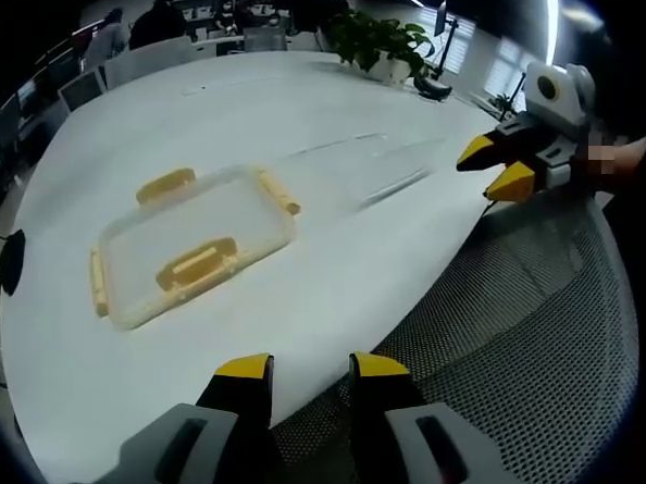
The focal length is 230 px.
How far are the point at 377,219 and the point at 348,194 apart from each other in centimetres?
4.1

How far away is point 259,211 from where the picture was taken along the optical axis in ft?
0.655

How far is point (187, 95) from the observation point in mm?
372

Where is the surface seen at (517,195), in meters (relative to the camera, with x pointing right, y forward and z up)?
(0.148, 0.126, 0.037)

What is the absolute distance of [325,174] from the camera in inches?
9.86

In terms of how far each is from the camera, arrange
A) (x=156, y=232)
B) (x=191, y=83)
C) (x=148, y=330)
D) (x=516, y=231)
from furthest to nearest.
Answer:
(x=191, y=83), (x=516, y=231), (x=156, y=232), (x=148, y=330)

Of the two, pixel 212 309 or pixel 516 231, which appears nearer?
pixel 212 309

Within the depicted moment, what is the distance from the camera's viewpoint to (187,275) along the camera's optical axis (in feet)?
0.423

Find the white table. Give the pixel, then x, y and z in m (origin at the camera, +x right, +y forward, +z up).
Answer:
(306, 115), at (-0.028, 0.343, 0.210)

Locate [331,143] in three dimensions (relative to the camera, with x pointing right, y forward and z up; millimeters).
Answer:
(11, 297, 136)

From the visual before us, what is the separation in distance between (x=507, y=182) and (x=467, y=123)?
2.355ft

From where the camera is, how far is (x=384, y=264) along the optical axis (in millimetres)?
192

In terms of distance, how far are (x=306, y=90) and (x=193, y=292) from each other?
0.479 meters

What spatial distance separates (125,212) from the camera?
0.559ft

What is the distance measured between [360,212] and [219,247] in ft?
0.454

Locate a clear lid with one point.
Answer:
[186, 246]

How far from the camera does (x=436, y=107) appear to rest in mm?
621

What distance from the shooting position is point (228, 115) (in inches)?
12.24

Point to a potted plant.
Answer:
(376, 39)

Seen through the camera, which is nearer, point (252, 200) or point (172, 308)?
point (172, 308)
